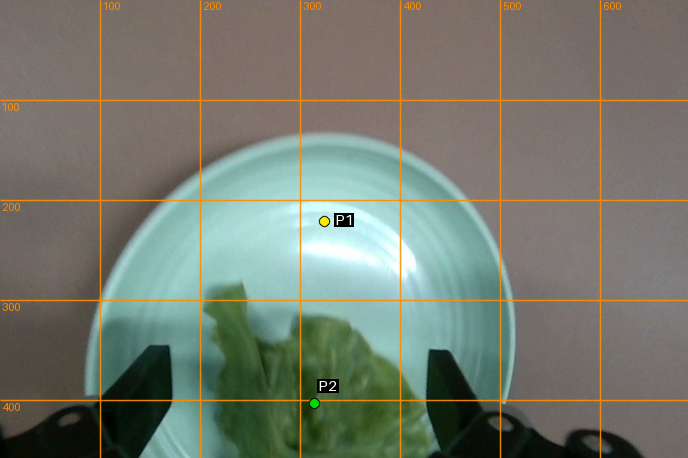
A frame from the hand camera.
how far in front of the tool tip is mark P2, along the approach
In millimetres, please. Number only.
22
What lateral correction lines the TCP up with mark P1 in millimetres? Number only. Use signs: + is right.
9
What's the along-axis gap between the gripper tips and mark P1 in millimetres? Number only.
47
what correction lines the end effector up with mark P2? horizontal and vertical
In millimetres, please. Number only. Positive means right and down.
[5, 26]
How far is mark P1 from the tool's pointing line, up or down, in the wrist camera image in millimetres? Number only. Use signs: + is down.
-50
